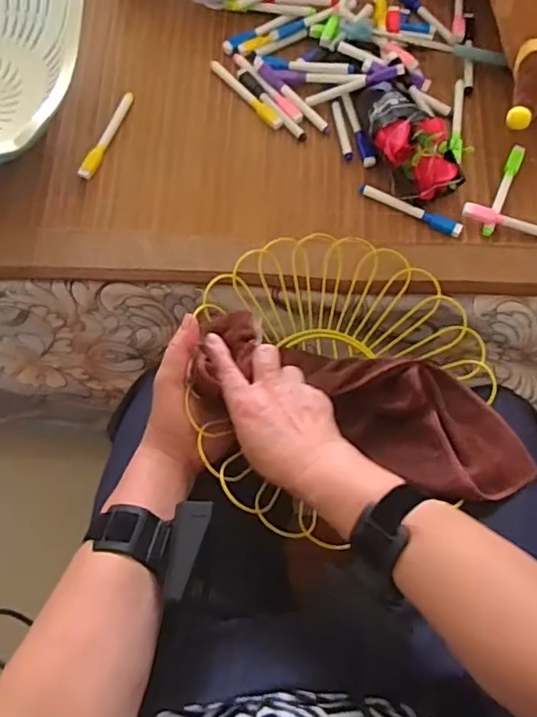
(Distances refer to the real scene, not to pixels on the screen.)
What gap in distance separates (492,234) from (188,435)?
1.226 feet

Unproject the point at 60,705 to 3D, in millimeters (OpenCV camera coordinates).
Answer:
(-119, 199, 337)

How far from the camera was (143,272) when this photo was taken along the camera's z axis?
0.585 meters

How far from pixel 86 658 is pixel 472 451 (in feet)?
1.139

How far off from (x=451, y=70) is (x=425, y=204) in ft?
0.598

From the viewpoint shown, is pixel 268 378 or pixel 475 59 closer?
pixel 268 378

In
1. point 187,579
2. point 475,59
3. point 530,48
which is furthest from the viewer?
point 475,59

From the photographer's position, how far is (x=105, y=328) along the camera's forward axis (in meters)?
0.625

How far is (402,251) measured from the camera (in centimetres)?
59.4

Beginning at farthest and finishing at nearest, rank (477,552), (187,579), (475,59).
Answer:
1. (475,59)
2. (187,579)
3. (477,552)

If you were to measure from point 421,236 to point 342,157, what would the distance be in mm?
123

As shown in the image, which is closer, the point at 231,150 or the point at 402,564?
the point at 402,564

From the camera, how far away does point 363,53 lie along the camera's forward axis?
62.0 centimetres

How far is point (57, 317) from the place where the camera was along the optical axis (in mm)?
625

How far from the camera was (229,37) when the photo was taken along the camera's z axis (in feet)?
2.148

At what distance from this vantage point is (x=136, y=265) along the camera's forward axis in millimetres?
583

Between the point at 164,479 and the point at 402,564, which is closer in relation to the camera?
the point at 402,564

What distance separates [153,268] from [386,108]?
0.948 ft

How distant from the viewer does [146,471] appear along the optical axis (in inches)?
18.31

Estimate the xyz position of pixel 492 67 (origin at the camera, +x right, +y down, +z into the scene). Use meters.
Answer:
(0.259, -0.336, 0.654)

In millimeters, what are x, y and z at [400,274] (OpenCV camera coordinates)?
(133, -85, 576)

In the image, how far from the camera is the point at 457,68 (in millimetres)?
653

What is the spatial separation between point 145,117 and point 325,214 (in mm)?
228
